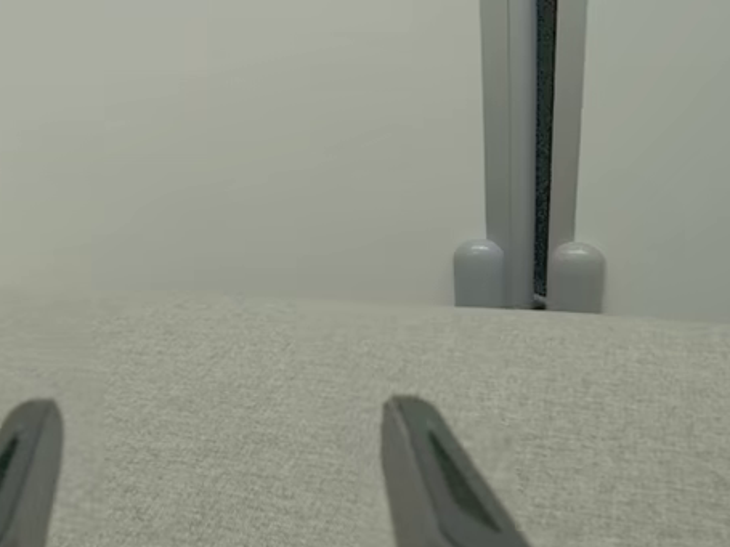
From the camera's viewpoint, the farther of point x=209, y=482 and point x=560, y=305 is point x=560, y=305.
Measured from the camera, point x=236, y=159 is 671 millimetres away.
Looking through the camera, point x=589, y=536 is about 200 millimetres away.
In camera coordinates, point x=320, y=457 has a depth of 233 millimetres.
Measured point to point, point x=560, y=305 and point x=320, y=457 are 441 millimetres apart.
Point x=235, y=207 is at a depth of 691 millimetres.
The distance from the camera to point x=432, y=246 is 662 millimetres.
